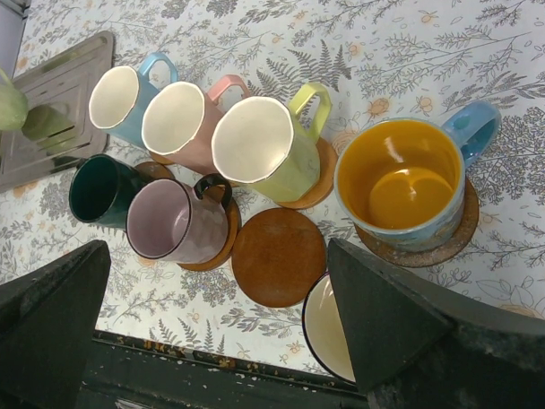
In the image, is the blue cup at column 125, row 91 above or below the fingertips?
The blue cup at column 125, row 91 appears above the fingertips in the image.
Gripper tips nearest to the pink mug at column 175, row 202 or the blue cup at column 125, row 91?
Looks like the pink mug.
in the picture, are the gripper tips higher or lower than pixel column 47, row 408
The gripper tips are higher in the picture.
